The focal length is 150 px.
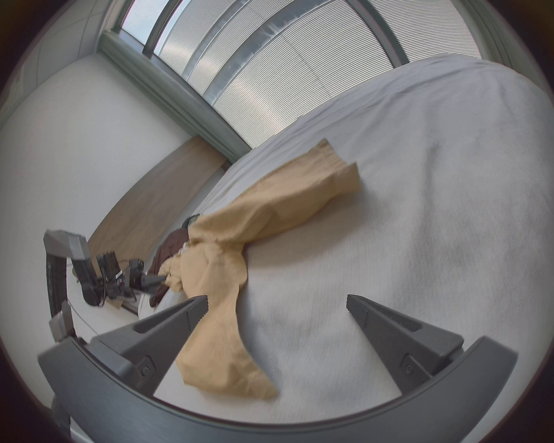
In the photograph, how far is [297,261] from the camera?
14.9cm

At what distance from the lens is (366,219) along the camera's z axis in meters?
0.122

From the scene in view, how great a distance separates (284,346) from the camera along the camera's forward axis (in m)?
0.099

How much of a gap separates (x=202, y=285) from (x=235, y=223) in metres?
0.088

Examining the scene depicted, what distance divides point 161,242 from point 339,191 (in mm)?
1121

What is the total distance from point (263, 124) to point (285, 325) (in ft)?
4.584

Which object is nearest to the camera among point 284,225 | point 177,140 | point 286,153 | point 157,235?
point 284,225

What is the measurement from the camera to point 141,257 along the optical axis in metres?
0.733

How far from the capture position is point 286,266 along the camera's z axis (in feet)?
0.506

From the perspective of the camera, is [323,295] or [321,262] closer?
[323,295]

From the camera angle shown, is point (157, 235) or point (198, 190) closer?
point (157, 235)

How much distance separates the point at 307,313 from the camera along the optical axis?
0.106 m

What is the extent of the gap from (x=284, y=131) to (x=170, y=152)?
1.010m

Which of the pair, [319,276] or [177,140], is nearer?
[319,276]

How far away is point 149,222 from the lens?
2.677 ft

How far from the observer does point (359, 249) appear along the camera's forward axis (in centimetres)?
11.1

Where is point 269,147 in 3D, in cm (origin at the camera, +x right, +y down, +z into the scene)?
(-3.9, -38.6, 72.9)

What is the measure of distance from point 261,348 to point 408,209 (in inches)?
6.78

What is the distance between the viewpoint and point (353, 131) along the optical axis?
0.821 feet

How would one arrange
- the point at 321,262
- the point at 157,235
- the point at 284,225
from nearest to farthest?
the point at 321,262 → the point at 284,225 → the point at 157,235

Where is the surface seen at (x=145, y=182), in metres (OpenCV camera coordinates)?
(-0.941, -0.281, 0.841)

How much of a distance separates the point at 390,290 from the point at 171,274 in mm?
365

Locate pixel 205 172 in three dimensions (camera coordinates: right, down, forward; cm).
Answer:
(-62.9, -42.7, 119.6)
